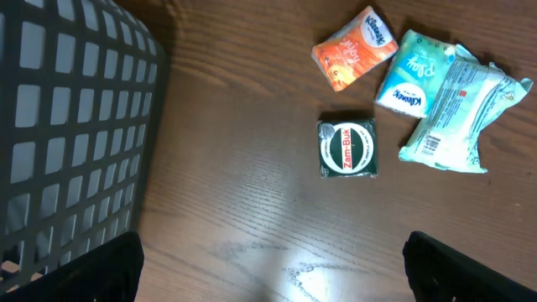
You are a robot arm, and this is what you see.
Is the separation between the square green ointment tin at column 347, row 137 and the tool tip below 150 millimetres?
no
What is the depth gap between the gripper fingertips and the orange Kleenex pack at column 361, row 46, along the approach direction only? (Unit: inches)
I'd say 8.5 inches.
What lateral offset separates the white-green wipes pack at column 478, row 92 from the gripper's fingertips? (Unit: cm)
Maybe 19.5 centimetres to the right.
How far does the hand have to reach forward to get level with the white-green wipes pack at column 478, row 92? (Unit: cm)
18.2 centimetres in the pointing direction.
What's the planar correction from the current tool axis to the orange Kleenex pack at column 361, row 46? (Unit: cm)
To line the gripper up with the orange Kleenex pack at column 361, row 46 in its own frame, it should move 8.9 centimetres to the right and 4.7 centimetres up.
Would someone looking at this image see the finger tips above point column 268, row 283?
Yes.
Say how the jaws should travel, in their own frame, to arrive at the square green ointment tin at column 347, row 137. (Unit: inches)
Move the gripper 3.2 inches to the right, 1.7 inches down and 7.8 inches forward.
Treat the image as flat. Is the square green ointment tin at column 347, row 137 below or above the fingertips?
The square green ointment tin at column 347, row 137 appears above the fingertips in the image.
